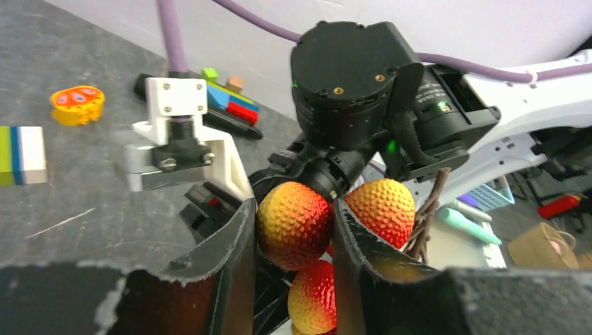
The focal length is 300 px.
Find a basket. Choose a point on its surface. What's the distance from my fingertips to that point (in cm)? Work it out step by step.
Where the fingertips would meet: at (296, 206), depth ≈ 14.9 cm
Basket: at (492, 199), depth ≈ 88.0 cm
Forward = object depth - fingertip depth = 88.0 - 14.9 = 73.1 cm
Right of the fingertips ≈ 56.5 cm
Down from the fingertips ≈ 7.3 cm
Straight-line distance = √(forward² + right² + down²) = √(73.1² + 56.5² + 7.3²) = 92.7 cm
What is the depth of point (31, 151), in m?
0.353
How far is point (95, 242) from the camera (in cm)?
36.4
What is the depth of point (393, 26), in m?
0.163
